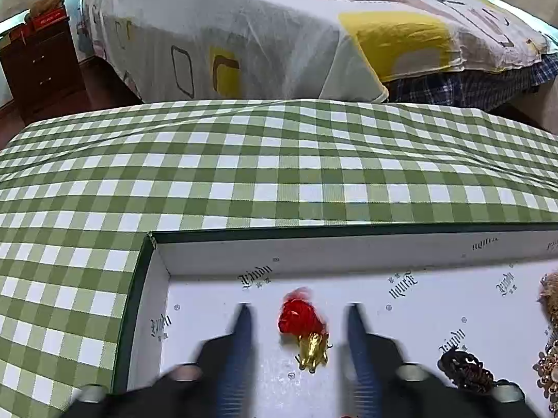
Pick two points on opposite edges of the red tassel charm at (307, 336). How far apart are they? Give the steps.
True size: about 3.5 cm
Edge pixels: (286, 297), (322, 364)
Size in pixels = sqrt((322 - 286)^2 + (364 - 297)^2) = 76 px
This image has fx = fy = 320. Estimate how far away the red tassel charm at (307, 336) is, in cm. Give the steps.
Distance = focal length * true size / size in pixels = 320 * 3.5 / 76 = 14.7 cm
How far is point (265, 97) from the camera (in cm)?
40.7
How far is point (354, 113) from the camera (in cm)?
28.2
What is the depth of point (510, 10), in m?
0.927
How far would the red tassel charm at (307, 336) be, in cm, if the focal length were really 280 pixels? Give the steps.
Distance = focal length * true size / size in pixels = 280 * 3.5 / 76 = 12.9 cm
